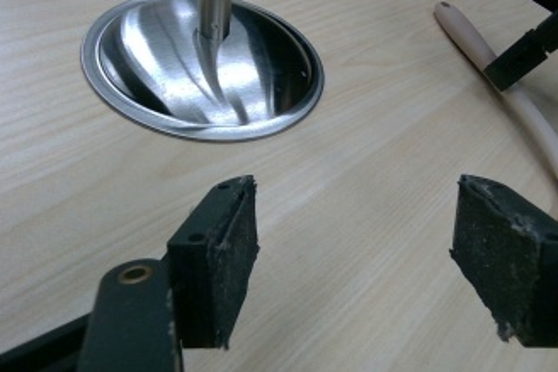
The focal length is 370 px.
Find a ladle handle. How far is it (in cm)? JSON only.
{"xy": [215, 26], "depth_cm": 21.7}
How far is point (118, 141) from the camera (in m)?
0.18
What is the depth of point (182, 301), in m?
0.07
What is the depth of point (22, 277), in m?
0.14
